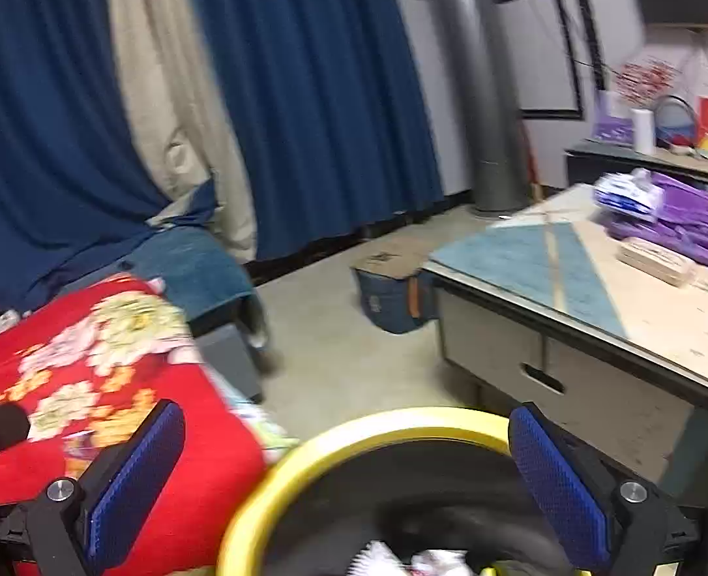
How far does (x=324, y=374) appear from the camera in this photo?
4.236ft

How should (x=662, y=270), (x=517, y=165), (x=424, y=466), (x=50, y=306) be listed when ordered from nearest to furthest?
1. (x=424, y=466)
2. (x=662, y=270)
3. (x=50, y=306)
4. (x=517, y=165)

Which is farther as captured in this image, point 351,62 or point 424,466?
point 351,62

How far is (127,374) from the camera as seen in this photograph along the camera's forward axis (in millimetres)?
377

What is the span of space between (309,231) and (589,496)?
6.781 ft

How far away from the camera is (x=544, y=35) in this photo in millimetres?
1700

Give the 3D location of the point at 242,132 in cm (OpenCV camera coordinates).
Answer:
(-54.0, -75.6, 179.0)

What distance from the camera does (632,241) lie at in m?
0.635

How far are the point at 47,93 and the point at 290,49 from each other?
1.204m

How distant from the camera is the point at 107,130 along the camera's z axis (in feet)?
4.755

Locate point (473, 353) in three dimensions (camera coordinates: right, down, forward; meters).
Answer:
(0.259, 0.141, 0.831)

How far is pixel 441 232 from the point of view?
2.166 meters

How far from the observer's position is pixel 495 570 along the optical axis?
0.327 meters

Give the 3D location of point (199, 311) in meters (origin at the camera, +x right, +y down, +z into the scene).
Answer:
(-0.413, 0.062, 1.017)

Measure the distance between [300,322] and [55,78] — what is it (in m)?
1.633

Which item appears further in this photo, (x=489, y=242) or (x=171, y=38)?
(x=171, y=38)

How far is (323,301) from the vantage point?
1759 mm

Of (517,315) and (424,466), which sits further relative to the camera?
(517,315)

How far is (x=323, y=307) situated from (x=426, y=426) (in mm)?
1394

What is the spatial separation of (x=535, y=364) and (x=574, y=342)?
0.400 ft

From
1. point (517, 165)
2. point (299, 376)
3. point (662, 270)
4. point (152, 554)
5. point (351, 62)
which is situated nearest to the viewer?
point (152, 554)

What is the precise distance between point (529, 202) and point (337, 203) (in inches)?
45.41

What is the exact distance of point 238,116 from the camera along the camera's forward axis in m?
1.750
